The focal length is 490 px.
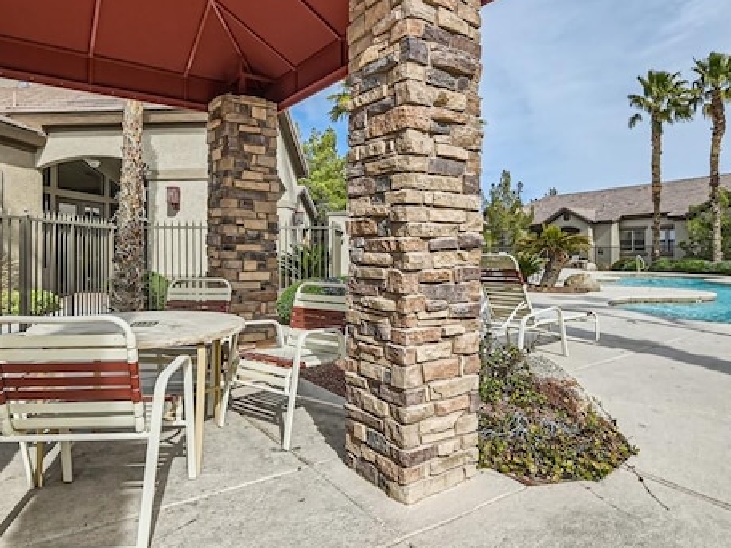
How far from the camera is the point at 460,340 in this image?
2615mm

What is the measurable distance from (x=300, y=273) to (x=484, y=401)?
703cm

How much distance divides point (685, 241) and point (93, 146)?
27.0 m

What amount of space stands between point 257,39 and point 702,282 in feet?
68.5

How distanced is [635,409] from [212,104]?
16.4 ft

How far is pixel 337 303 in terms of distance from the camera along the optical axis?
4.09 metres

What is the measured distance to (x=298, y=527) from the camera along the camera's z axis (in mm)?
2242

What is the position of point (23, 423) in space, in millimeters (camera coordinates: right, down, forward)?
(-1465, 636, 2139)

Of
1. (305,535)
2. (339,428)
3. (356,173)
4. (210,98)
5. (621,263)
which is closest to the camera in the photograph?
(305,535)

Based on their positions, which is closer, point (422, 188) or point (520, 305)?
point (422, 188)

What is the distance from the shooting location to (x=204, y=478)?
273cm

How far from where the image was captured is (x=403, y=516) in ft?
7.66

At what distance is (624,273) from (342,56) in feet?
77.9

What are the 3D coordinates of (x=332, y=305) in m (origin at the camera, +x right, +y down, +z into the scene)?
(-0.28, 0.26, 4.12)

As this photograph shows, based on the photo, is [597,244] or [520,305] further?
[597,244]

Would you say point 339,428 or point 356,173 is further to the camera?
point 339,428

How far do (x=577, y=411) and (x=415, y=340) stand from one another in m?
1.55

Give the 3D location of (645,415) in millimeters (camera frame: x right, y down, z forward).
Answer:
(2035, 1025, 3586)

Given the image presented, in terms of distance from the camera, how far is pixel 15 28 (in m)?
3.98

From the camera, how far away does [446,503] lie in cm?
245

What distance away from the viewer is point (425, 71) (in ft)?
7.88

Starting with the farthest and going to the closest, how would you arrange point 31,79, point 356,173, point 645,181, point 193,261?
point 645,181
point 193,261
point 31,79
point 356,173

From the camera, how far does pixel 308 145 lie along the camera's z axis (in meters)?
32.3
